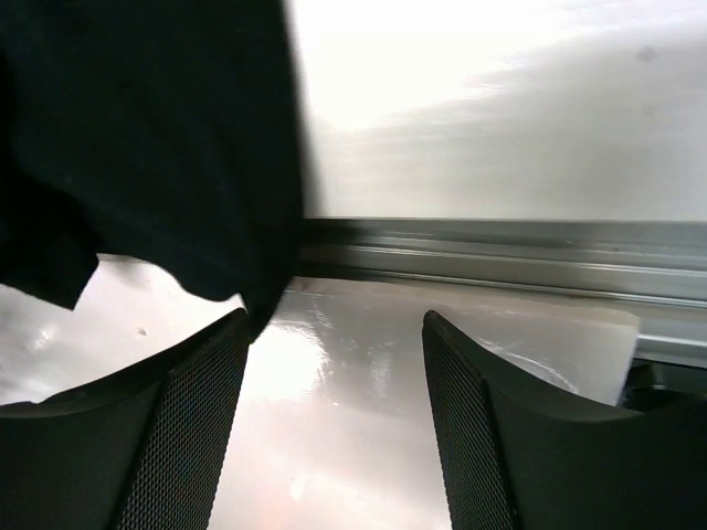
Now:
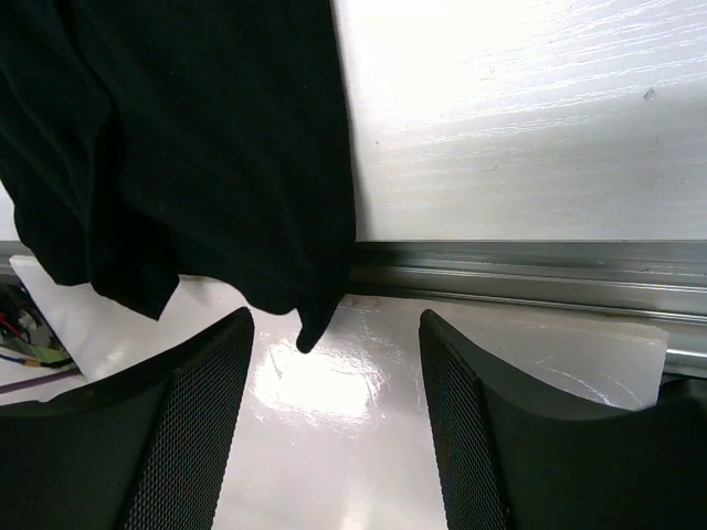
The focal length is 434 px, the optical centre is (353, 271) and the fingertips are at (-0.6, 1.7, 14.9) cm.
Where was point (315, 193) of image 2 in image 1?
[254, 162]
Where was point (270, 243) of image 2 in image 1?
[202, 221]
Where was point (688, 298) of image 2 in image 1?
[655, 280]
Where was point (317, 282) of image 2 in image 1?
[262, 264]
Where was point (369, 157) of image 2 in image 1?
[316, 119]
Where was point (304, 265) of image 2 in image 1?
[246, 246]
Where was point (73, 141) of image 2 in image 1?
out of view
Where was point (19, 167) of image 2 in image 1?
out of view
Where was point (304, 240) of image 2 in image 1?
[242, 217]
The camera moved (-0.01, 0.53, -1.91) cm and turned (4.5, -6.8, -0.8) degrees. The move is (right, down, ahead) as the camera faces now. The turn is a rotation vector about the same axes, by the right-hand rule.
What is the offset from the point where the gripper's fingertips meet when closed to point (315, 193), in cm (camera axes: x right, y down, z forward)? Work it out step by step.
In image 1: (254, 162)
Lens distortion: small
Without the rotation = (254, 162) rotated by (-4.5, 6.8, 0.8) degrees = (309, 198)
Parallax in x = 309 - 315 = -6 px, too small to triangulate
Estimated depth ≈ 15.9 cm
Right of the camera = (x - centre x) × depth / focal length = (315 - 353) × 15.9 / 434 = -1.4 cm
Down from the camera = (y - centre y) × depth / focal length = (193 - 271) × 15.9 / 434 = -2.9 cm
Offset = (right, down, depth) - fingertips = (-1.4, -2.9, 15.9) - (-0.6, 1.7, 14.9) = (-0.8, -4.6, 1.0) cm
Would the fingertips close on that exact spot? no
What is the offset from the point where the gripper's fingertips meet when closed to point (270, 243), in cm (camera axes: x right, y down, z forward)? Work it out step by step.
In image 1: (202, 221)
Lens distortion: small
Without the rotation = (202, 221) rotated by (-4.5, 6.8, 0.8) degrees = (259, 255)
Parallax in y = 255 - 243 = 12 px
Pixels from centre = 255 - 271 = -16 px
Depth = (focal length × move down - pixels from centre × move ahead) / parallax = (434 × 0.53 - (-16) × (-1.91)) / 12 = (230.02 - 30.56) / 12 = 199.46 / 12 = 16.6 cm
Right of the camera = (x - centre x) × depth / focal length = (270 - 353) × 16.6 / 434 = -3.2 cm
Down from the camera = (y - centre y) × depth / focal length = (243 - 271) × 16.6 / 434 = -1.1 cm
Offset = (right, down, depth) - fingertips = (-3.2, -1.1, 16.6) - (-0.6, 1.7, 14.9) = (-2.6, -2.8, 1.7) cm
Would the fingertips close on that exact spot? no
